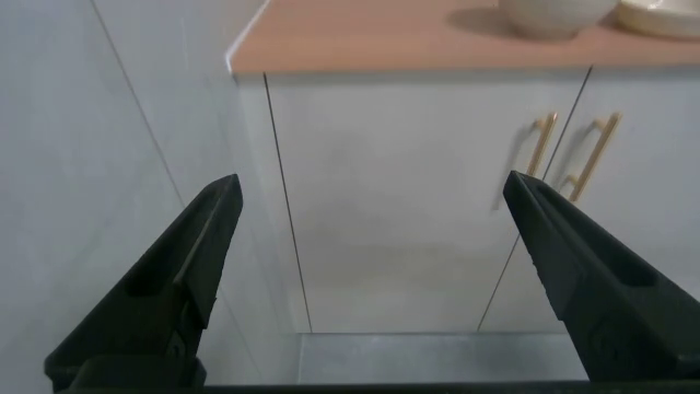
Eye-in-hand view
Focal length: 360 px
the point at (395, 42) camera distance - 41.5 centimeters
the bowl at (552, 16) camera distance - 38.3 centimeters
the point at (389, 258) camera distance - 65.5 centimeters
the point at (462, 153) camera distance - 49.6 centimeters
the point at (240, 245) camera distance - 43.2 centimeters
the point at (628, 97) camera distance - 44.2 centimeters
